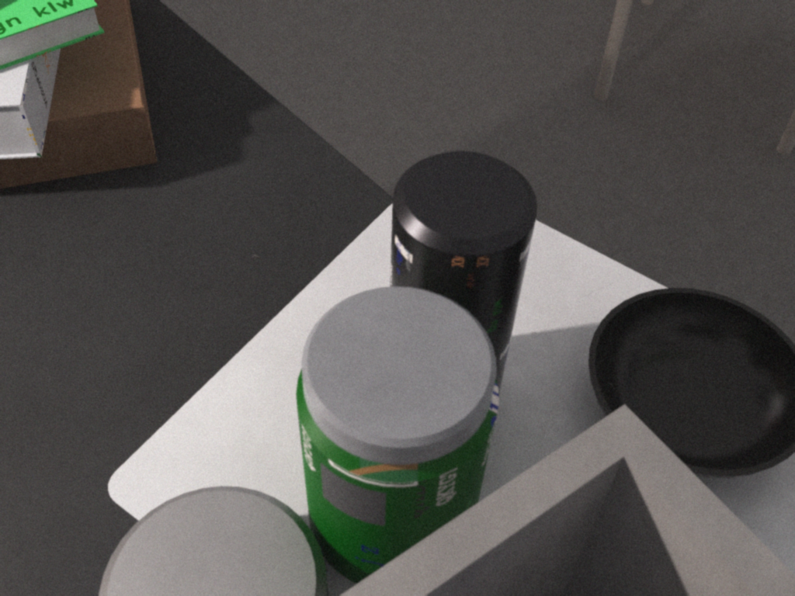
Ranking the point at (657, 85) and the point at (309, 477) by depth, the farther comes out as the point at (657, 85).
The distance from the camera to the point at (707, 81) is 1984 millimeters.
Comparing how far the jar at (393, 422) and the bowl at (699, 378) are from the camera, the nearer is the jar.
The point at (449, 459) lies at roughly 304 millimeters from the camera.
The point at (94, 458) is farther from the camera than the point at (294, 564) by 65 millimeters.
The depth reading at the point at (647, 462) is 286 millimeters.
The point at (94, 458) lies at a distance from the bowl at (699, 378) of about 285 millimeters.
